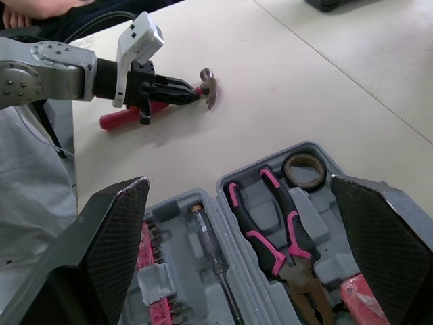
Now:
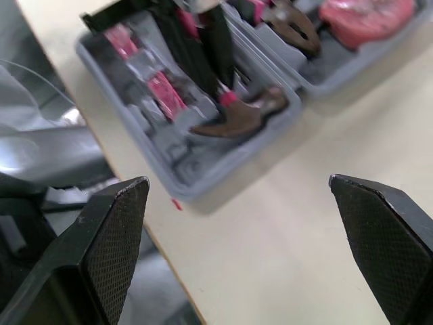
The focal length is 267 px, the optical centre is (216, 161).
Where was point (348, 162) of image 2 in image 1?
out of view
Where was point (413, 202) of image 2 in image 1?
on the gripper
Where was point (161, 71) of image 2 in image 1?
[167, 294]
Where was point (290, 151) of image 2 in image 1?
out of view
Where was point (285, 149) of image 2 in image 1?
out of view
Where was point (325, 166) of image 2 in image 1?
out of view
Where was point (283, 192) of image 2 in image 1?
out of view
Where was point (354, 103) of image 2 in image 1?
out of view
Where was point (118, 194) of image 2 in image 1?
on the gripper
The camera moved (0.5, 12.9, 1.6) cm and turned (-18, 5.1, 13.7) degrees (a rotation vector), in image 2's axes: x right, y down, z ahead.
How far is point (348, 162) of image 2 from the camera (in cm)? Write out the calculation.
Match in image 1: out of view, so can't triangulate
Depth: about 18.6 cm
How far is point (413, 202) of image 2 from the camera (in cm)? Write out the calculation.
Match in image 1: it moves with the camera, so can't triangulate
Depth: about 6.9 cm
